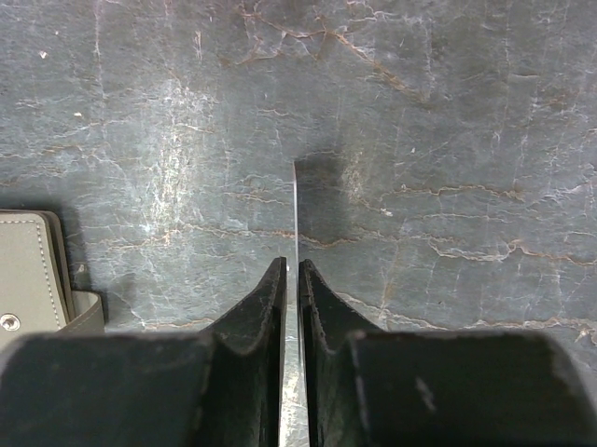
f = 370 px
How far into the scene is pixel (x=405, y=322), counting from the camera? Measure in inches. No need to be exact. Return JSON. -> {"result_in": 7}
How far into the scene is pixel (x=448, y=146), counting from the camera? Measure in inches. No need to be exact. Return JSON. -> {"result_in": 6}
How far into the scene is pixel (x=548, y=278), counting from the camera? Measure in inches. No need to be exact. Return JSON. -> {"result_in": 7}
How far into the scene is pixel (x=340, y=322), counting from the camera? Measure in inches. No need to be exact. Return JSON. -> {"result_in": 3}
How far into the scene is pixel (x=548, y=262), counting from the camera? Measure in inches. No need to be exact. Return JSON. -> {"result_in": 7}
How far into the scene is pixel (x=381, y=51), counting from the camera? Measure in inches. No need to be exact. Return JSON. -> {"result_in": 6}
